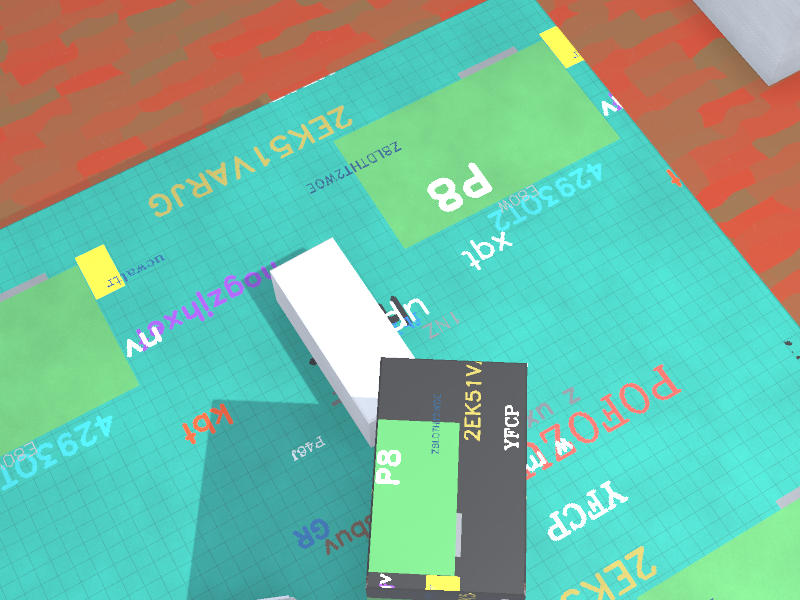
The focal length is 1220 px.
> What is the Euclidean distance between the box at <449, 481> and the block at <339, 327>, in cm? Just the number.
18.9
> Depth-wise, which is further back, the block at <339, 327> or the box at <449, 481>?
block
> camera to the spot at <699, 20> distance pls
Give it in cm. Just the number.
166.5
> Which of the spot at <212, 470> and the spot at <354, 5> is the camera farther from?
spot at <354, 5>
